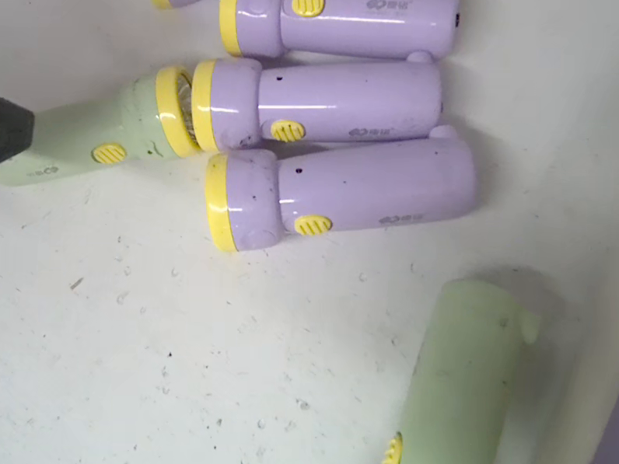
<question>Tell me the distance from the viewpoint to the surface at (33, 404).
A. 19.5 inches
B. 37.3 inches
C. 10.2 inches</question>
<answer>C</answer>
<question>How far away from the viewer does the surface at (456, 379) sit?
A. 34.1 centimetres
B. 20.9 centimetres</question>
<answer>B</answer>
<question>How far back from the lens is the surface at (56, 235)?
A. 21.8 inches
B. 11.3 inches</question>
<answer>B</answer>
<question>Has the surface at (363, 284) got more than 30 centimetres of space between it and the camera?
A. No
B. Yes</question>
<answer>A</answer>
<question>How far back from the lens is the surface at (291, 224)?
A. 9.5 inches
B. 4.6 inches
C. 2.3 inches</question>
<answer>A</answer>
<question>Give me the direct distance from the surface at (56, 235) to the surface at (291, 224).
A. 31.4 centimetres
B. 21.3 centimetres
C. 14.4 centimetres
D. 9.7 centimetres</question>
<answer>C</answer>
